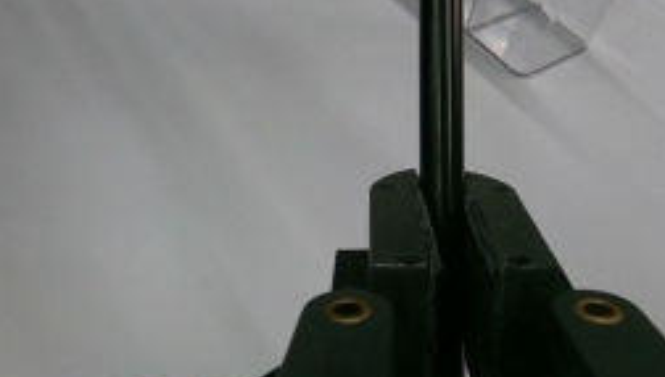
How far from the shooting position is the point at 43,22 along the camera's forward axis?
285mm

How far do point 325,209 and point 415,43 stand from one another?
4.67 inches

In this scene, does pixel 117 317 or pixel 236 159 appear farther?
pixel 236 159

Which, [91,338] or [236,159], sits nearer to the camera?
[91,338]

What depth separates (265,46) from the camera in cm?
28.8

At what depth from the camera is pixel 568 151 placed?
25.8 cm

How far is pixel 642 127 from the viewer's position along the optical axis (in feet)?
0.89

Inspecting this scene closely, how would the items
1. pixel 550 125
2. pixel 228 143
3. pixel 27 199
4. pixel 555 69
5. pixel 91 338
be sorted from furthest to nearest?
pixel 555 69, pixel 550 125, pixel 228 143, pixel 27 199, pixel 91 338

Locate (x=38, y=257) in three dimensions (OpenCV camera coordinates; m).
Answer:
(-0.101, 0.024, 0.209)

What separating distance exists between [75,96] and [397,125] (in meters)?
0.14

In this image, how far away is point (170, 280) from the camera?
0.21 m

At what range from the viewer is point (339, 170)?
0.24m

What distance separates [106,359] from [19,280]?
4.4 cm

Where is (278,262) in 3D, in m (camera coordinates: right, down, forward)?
(-0.019, 0.027, 0.214)

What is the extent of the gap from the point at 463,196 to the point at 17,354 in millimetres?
165

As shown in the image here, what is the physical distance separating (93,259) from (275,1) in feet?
0.56

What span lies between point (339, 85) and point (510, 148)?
0.09m

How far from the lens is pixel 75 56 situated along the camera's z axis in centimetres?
27.3

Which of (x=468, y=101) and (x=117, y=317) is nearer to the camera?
(x=117, y=317)

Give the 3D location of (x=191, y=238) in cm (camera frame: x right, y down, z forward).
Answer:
(-5.1, 1.8, 21.8)

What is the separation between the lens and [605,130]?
269 mm

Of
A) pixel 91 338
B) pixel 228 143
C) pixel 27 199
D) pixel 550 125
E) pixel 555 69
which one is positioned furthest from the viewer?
pixel 555 69

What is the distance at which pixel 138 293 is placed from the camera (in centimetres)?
20.3
